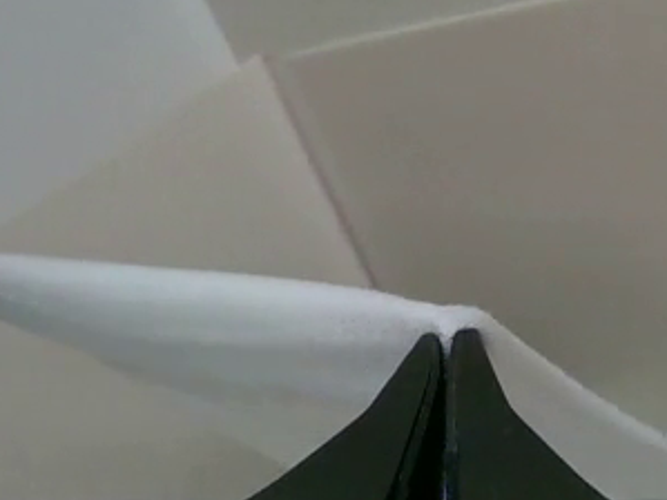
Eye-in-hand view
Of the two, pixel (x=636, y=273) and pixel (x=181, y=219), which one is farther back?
Pixel (x=181, y=219), by depth.
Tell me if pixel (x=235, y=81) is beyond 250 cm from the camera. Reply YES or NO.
NO
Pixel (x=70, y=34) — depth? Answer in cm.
Looks like 92.9 cm.
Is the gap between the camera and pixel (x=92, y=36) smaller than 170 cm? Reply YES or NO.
YES
